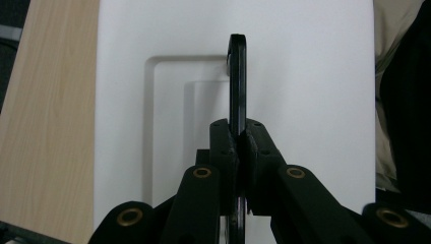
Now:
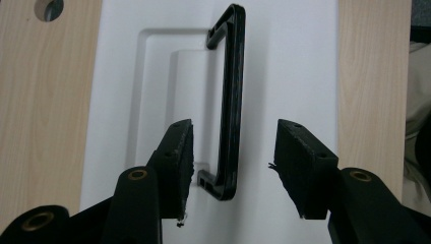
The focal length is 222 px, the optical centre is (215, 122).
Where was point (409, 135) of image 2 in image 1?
[378, 73]
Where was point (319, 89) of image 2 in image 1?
out of view
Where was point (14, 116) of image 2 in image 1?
[54, 22]
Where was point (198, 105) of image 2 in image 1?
out of view
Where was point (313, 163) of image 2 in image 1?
on the gripper
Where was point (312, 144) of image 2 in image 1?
on the gripper
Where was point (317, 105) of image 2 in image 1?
out of view
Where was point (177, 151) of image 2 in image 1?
on the gripper
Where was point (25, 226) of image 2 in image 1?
on the gripper
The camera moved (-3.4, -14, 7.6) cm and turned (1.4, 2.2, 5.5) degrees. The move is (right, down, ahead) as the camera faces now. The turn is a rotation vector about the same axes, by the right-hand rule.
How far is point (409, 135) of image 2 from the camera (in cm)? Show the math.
Match in image 1: (378, 73)
Lens distortion: small
Without the rotation = (378, 73) rotated by (-1.4, -2.2, -5.5) degrees = (359, 65)
Disparity in y = 65 - 135 = -70 px
Pixels from centre = 65 - 122 = -57 px
Depth = (focal length · move down - pixels from centre · move ahead) / disparity = (222 · (-14) - (-57) · 7.6) / (-70) = (-3108 - (-433.2)) / (-70) = -2674.8 / (-70) = 38.2 cm
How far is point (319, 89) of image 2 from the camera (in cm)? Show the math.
Match in image 1: out of view, so can't triangulate
Estimated depth ≈ 14.7 cm
